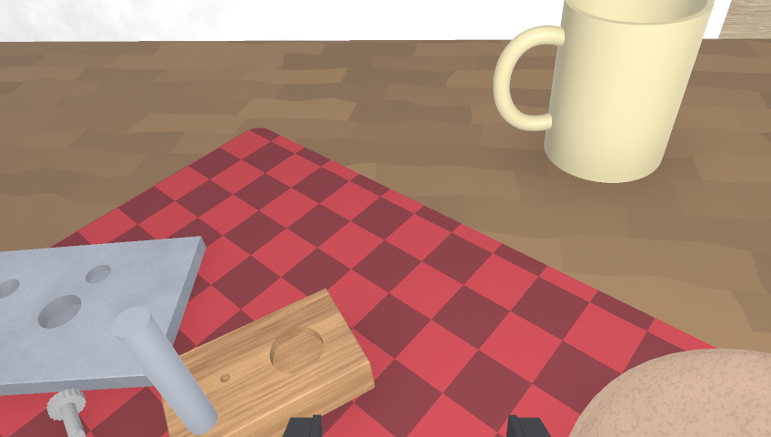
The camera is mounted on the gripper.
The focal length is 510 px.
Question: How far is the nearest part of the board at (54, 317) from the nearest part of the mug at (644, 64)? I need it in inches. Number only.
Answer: 8

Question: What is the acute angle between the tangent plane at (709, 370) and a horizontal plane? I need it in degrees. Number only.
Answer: 60

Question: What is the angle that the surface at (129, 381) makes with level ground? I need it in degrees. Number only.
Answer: 89

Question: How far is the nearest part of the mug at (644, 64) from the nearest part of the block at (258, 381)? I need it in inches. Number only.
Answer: 6

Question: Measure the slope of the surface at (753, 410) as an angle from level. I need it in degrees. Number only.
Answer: 44

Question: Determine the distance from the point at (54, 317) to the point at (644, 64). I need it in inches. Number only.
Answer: 13

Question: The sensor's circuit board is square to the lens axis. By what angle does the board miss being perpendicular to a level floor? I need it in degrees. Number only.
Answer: 43

